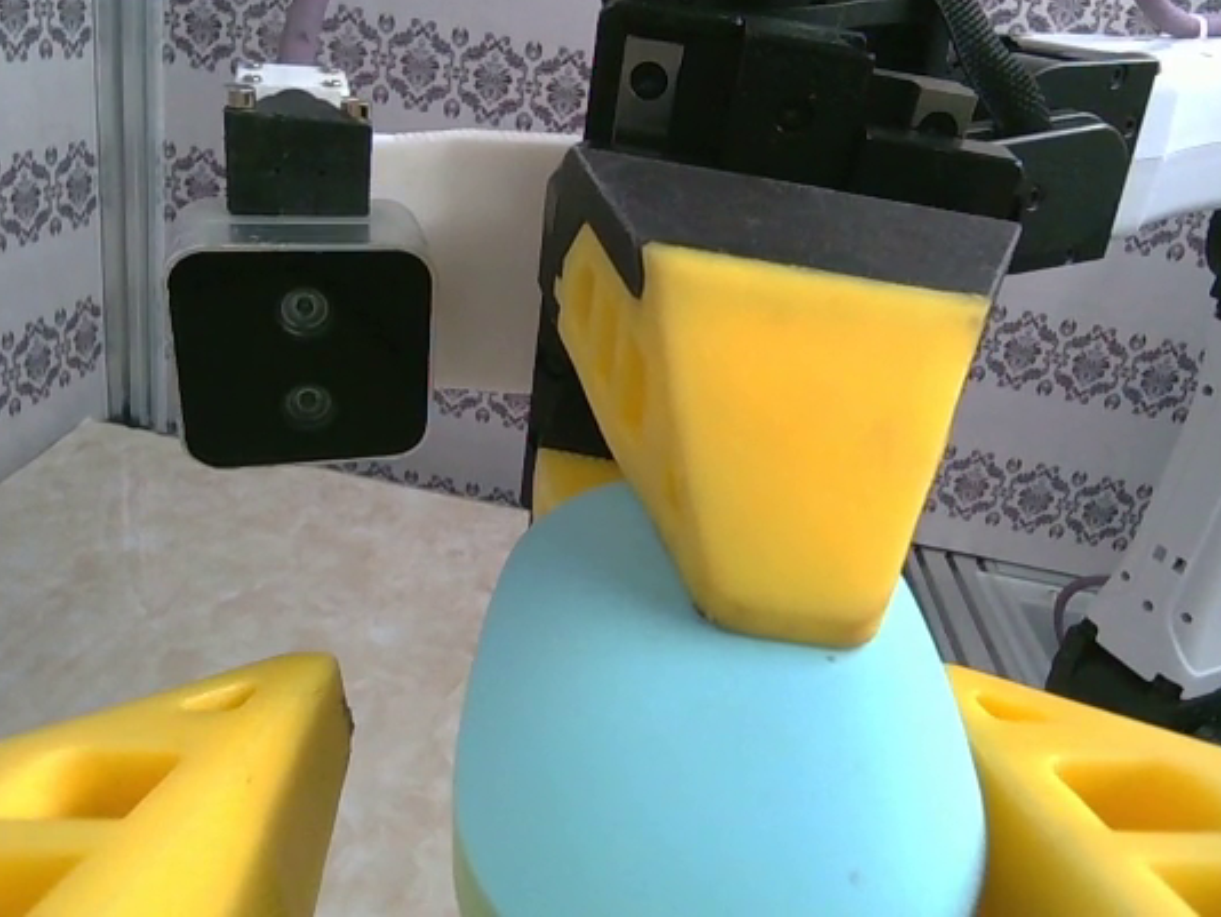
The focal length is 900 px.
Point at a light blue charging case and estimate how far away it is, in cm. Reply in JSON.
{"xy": [661, 767], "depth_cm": 6.3}
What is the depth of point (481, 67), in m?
0.708
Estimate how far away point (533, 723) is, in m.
0.067
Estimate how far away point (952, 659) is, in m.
0.685
